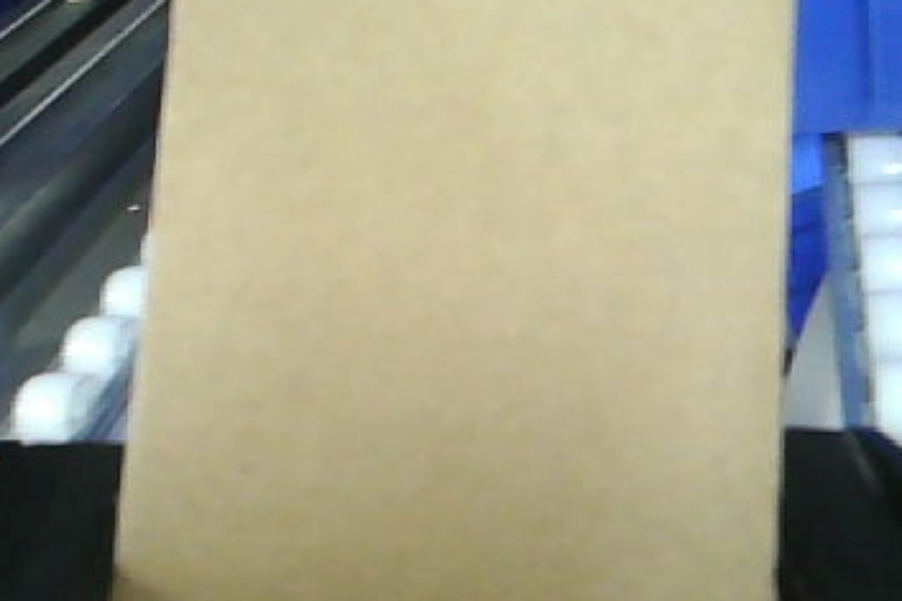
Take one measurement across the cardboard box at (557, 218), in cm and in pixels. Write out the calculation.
Physical span ≈ 4.5 cm
Endpoints: (156, 204), (786, 226)
Span in the image = sqrt((786 - 156)^2 + (226 - 204)^2) = 630 px
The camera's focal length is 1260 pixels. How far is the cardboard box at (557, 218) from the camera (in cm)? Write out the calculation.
Depth = focal length * physical span / span in the image = 1260 * 4.5 / 630 = 9.0 cm
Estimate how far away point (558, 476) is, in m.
0.087
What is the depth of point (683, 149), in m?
0.087
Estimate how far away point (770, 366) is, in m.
0.089
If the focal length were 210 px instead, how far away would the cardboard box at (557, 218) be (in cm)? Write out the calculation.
Depth = focal length * physical span / span in the image = 210 * 4.5 / 630 = 1.5 cm
